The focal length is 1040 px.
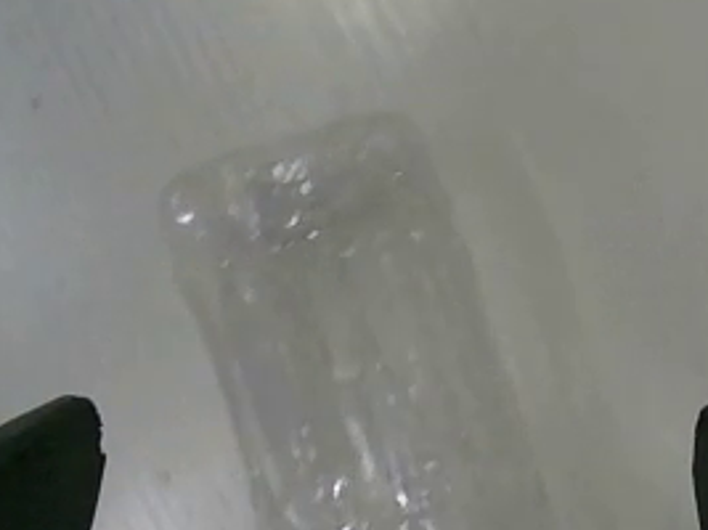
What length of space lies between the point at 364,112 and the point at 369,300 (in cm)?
4.8

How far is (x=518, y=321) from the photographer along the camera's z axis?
0.263m

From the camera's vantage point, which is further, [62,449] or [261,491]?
[261,491]

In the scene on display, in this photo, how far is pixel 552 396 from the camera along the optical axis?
26.4cm

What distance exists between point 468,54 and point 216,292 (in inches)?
3.46

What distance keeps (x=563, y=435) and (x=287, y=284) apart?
81 mm

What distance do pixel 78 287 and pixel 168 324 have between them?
0.082ft

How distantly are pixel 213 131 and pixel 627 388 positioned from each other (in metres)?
0.124

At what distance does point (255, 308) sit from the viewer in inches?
10.58

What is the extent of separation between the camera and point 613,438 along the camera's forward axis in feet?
0.863

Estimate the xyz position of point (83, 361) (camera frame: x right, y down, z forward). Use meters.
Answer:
(-0.069, 0.025, 0.273)

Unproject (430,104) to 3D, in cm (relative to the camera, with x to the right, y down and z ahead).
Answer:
(2.0, -4.0, 26.2)

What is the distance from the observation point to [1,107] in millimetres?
271

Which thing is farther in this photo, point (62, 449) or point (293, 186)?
point (293, 186)

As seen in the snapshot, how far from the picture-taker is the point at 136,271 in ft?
0.889

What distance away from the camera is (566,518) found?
10.44 inches

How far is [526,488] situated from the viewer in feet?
0.871

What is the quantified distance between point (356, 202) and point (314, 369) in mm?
44

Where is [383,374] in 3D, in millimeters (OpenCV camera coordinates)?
(8, 28, 267)

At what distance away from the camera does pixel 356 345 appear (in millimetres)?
267

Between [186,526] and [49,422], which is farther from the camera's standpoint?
[186,526]
